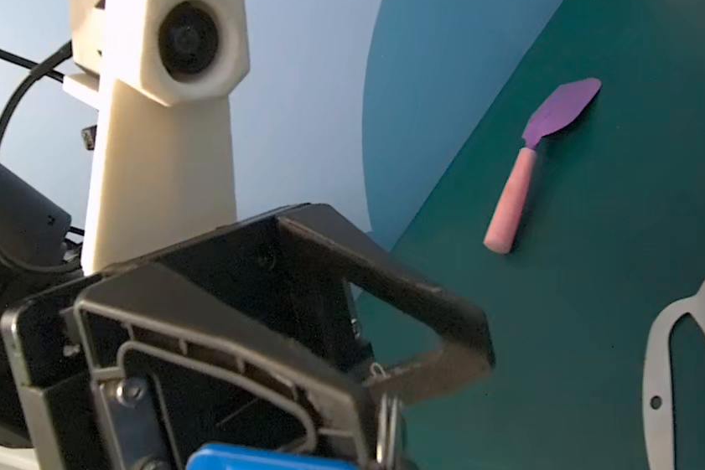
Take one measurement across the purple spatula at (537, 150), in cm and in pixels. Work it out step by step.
Real size ≈ 19.9 cm
Endpoints: (485, 246), (576, 81)
Size in the image = √((576 − 485)² + (246 − 81)²) = 188 px
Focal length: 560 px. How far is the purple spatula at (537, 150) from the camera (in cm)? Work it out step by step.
Distance = focal length × real size ÷ size in the image = 560 × 19.9 ÷ 188 = 59.3 cm
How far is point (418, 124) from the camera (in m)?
0.77
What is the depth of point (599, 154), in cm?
51.8
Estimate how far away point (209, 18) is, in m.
0.15
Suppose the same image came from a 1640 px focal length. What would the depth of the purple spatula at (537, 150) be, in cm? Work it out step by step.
Distance = focal length × real size ÷ size in the image = 1640 × 19.9 ÷ 188 = 173.6 cm
